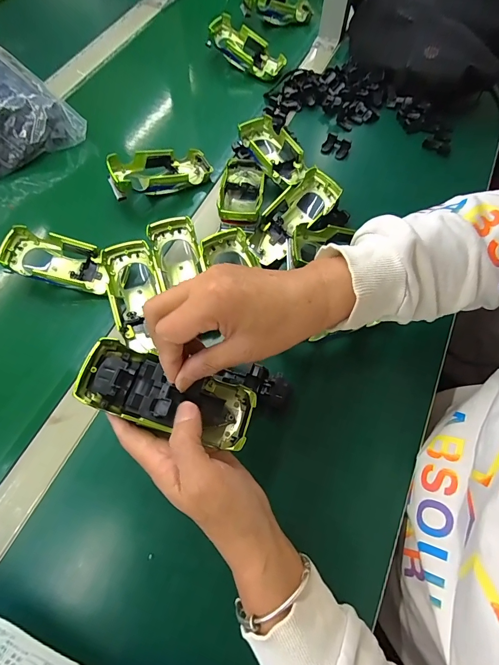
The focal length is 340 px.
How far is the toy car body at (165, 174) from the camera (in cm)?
46.0
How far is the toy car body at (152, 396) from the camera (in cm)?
27.1
